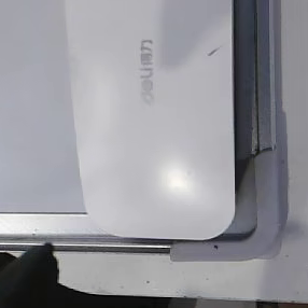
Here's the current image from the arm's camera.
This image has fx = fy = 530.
true distance the blackboard at column 255, row 87 to the eraser at column 147, row 68 (centimeters): 5
camera depth of the blackboard at column 255, row 87 (centimeters): 21
depth to the eraser at column 147, row 68 (centimeters): 19
nearer of the surface at column 191, row 48 and the surface at column 270, row 243: surface at column 191, row 48
the surface at column 134, row 147 depth from viewpoint (centimeters): 20
